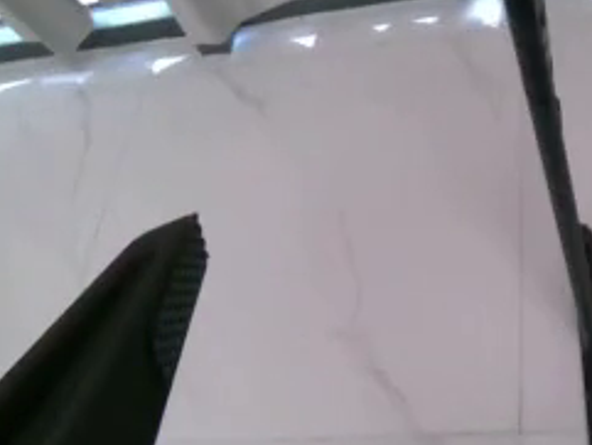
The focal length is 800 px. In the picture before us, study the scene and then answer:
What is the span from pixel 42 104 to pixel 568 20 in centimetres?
104.7

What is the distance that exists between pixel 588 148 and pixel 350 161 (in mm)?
402

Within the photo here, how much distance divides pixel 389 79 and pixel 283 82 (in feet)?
0.677

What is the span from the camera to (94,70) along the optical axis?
68.04 inches

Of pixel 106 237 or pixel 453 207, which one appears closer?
pixel 453 207

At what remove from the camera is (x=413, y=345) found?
45.14 inches

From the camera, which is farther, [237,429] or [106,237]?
[106,237]

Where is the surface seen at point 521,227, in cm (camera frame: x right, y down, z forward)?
(35.0, 0.7, 119.0)

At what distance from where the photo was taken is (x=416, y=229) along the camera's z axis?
125.5 centimetres

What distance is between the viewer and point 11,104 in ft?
5.752

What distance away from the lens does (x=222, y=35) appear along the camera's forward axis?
160.6cm

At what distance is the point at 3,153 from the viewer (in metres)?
1.679

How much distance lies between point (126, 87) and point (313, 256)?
1.991 feet

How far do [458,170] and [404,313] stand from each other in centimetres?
26.7

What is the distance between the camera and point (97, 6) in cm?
172.0

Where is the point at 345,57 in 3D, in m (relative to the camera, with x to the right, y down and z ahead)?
(0.100, -0.307, 1.516)

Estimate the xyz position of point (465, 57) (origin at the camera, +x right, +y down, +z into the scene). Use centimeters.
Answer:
(30.9, -29.6, 141.5)

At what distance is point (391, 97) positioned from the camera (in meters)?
1.424

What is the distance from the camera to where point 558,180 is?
0.727 m

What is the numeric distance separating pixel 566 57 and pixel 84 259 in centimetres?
90.1
